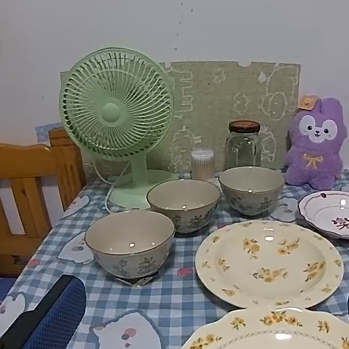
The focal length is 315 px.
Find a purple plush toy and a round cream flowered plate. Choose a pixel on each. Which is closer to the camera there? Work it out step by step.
Purple plush toy: pixel (315, 141), depth ~ 69.0 cm
Round cream flowered plate: pixel (268, 263), depth ~ 45.7 cm
Depths: 45.7 < 69.0
Closer: round cream flowered plate
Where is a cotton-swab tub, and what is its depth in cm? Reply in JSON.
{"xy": [202, 162], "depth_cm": 72.3}
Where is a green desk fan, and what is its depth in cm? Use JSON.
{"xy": [118, 115], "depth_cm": 51.8}
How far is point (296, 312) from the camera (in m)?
0.327
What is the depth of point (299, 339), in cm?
31.1
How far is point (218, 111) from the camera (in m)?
0.757
